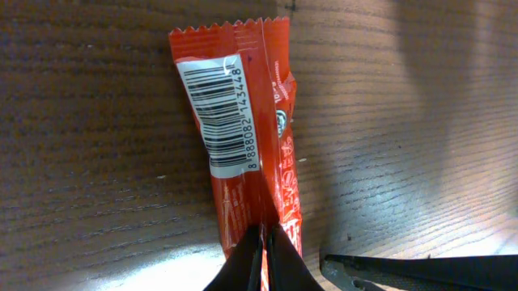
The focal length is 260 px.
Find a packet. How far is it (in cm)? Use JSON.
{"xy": [231, 60], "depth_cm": 6.9}
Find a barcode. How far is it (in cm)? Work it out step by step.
Position in the image: (213, 77)
Edges: (208, 59), (237, 175)
Span in the image = sqrt((237 - 208)^2 + (175 - 59)^2) = 120 px
Actual span ≈ 3.4 cm
Depth = focal length * actual span / span in the image = 260 * 3.4 / 120 = 7.4 cm
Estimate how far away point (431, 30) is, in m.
0.11
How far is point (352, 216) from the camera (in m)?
0.12
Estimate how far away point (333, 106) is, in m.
0.10
